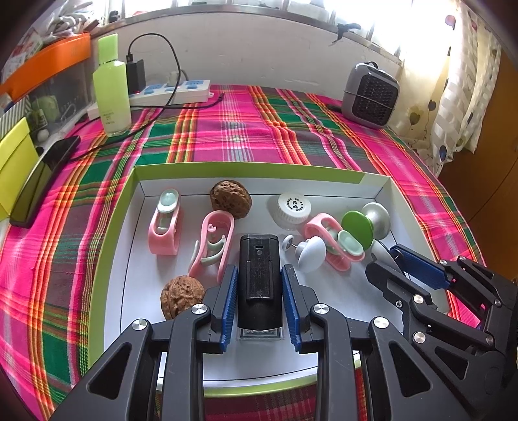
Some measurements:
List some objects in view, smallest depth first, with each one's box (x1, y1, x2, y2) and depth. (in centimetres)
brown walnut: [160, 275, 205, 320], 9.5 cm
shallow white box: [89, 163, 433, 396], 11.3 cm
pink plastic clip: [148, 192, 183, 256], 11.6 cm
pink plastic clip: [188, 210, 234, 283], 12.0 cm
white plastic knob: [295, 236, 326, 273], 12.2 cm
brown walnut: [209, 180, 252, 219], 13.7 cm
pink plastic clip: [304, 213, 365, 271], 13.8 cm
white bottle cap: [276, 193, 311, 224], 14.7 cm
black power adapter: [126, 53, 146, 95], 24.2 cm
white power strip: [87, 80, 213, 119], 27.7 cm
gray portable heater: [341, 63, 399, 128], 28.6 cm

